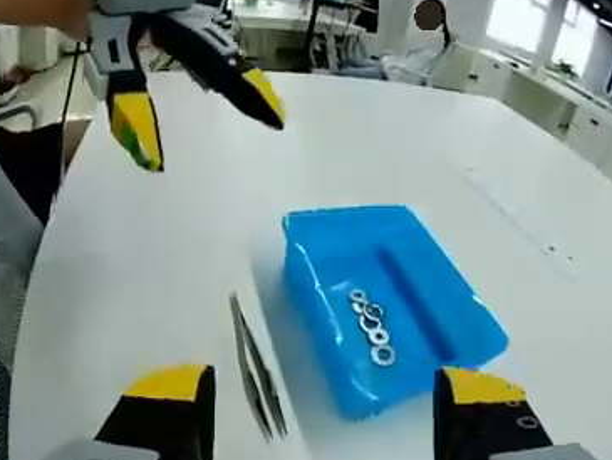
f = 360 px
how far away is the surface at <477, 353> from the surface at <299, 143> 38.7 centimetres.
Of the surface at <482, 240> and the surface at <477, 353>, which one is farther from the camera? The surface at <482, 240>.
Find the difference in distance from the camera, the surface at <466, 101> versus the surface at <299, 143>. 43.6 centimetres.
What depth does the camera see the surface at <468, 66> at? 346.4 centimetres.
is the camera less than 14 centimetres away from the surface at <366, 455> No.
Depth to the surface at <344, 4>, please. 168.0 centimetres.
